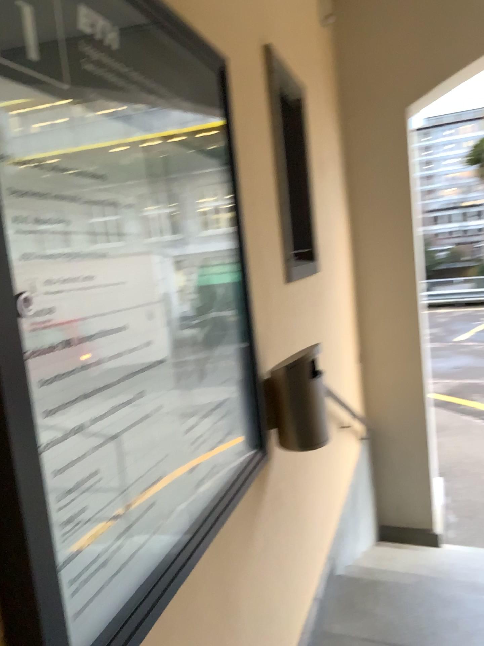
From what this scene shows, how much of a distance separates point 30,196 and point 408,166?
354cm

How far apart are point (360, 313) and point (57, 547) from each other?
355cm

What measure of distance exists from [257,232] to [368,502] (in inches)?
90.9

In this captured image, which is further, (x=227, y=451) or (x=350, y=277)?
(x=350, y=277)

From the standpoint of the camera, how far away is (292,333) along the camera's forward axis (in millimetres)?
2629

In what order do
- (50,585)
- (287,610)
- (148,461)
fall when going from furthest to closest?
(287,610) > (148,461) > (50,585)

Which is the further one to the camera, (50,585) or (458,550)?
(458,550)

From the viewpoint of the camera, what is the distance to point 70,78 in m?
0.89

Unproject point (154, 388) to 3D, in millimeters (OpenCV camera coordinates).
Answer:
(-166, 138, 1025)

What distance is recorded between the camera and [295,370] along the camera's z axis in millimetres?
1705

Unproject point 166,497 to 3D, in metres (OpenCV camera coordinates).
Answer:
(-0.15, 0.35, 1.05)

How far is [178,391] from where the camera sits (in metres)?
1.14

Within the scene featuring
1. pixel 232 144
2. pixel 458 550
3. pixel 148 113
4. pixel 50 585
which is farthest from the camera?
pixel 458 550

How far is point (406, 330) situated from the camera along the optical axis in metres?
3.99

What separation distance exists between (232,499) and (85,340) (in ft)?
2.37

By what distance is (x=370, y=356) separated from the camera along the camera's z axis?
4.09 metres

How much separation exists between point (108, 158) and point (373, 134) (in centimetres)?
335

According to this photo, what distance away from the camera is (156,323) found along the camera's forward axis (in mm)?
1048

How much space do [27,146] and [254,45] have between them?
1367mm

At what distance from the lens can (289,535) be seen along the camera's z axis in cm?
201

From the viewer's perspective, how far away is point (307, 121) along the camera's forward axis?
9.28ft

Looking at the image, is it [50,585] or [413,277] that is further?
[413,277]

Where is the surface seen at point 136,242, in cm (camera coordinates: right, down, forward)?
(-19, -14, 100)
